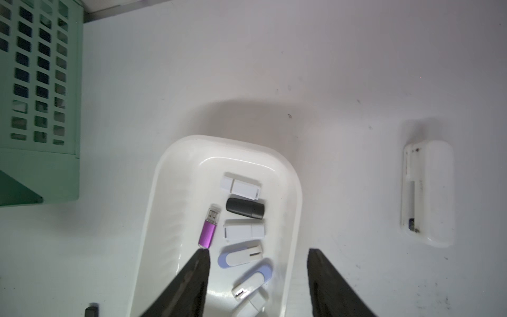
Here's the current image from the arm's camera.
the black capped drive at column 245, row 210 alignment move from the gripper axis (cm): 1.0 to the left and 7.5 down
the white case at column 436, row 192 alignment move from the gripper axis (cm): 18.6 to the right and 2.2 down
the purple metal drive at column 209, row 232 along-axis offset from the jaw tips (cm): 11.1
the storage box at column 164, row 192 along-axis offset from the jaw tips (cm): 11.1
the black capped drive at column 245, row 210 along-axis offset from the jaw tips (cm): 11.9
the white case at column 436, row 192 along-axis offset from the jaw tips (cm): 8.6
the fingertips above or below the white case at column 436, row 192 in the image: below
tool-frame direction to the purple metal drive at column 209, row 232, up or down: down
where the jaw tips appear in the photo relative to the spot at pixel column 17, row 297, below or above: above
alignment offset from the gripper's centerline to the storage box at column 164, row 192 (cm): 10.7 to the left and 4.2 down
